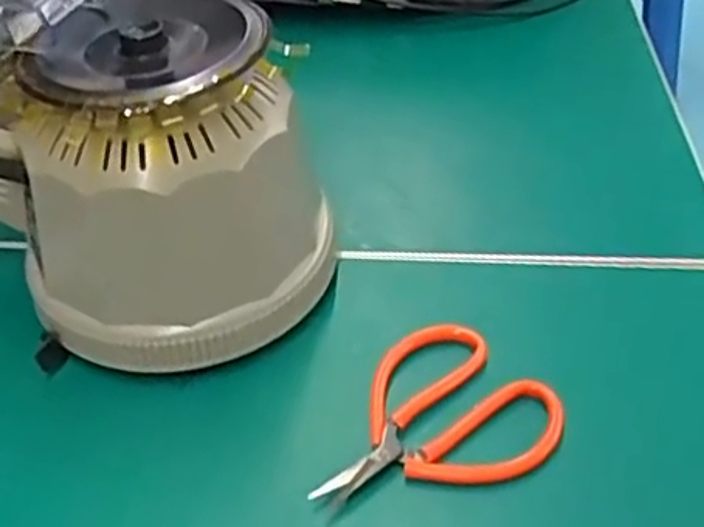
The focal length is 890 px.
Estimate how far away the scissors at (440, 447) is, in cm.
38.5
